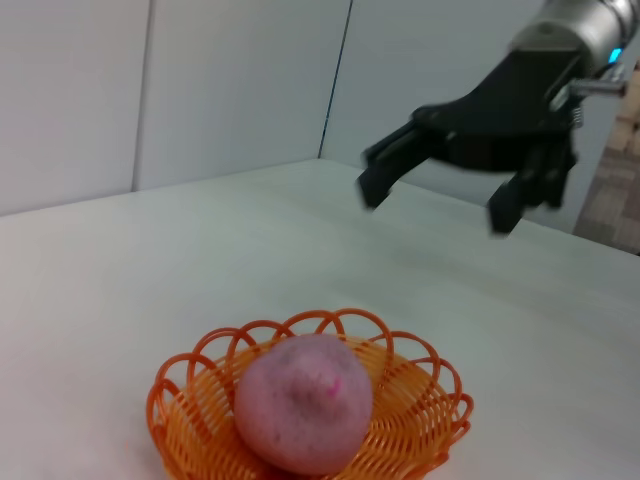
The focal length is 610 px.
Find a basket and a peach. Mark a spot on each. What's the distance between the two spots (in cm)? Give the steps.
Basket: at (420, 425), depth ~ 30.7 cm
Peach: at (302, 403), depth ~ 25.9 cm
Difference in the image plane ~ 6.3 cm
Depth difference = 30.7 - 25.9 = 4.8 cm
Total distance = sqrt(difference in the image plane**2 + depth difference**2) = sqrt(6.3**2 + 4.8**2) = 7.9 cm
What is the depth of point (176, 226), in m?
0.53
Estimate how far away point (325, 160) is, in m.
0.87
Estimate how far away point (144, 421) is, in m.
0.29
